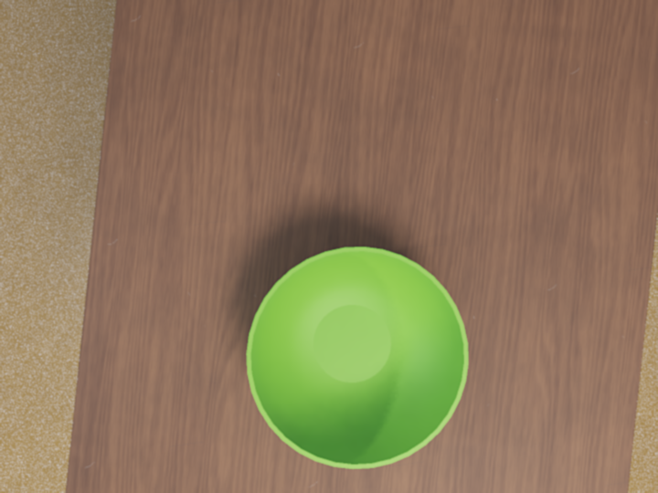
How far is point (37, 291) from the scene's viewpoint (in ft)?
4.411

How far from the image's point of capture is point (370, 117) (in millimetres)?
478

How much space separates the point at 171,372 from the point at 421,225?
25.8 centimetres

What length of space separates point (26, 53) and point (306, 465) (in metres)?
1.322

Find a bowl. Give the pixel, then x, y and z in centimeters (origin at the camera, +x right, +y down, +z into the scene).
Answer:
(357, 358), at (2.6, 9.9, 47.5)

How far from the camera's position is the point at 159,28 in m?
0.470

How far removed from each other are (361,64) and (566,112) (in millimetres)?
191

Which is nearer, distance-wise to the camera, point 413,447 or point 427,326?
point 413,447

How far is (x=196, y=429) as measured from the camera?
0.474 m

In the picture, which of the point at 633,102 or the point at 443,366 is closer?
the point at 443,366

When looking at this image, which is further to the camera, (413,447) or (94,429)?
(94,429)

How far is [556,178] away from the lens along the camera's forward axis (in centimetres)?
48.4

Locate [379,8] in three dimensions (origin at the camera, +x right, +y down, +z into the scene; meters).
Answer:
(0.045, -0.213, 0.477)

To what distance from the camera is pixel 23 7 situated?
1338 mm

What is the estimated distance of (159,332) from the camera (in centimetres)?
47.2

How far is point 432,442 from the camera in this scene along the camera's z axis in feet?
1.581

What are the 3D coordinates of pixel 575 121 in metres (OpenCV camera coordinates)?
(0.223, -0.113, 0.485)

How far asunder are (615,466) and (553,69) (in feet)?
1.200
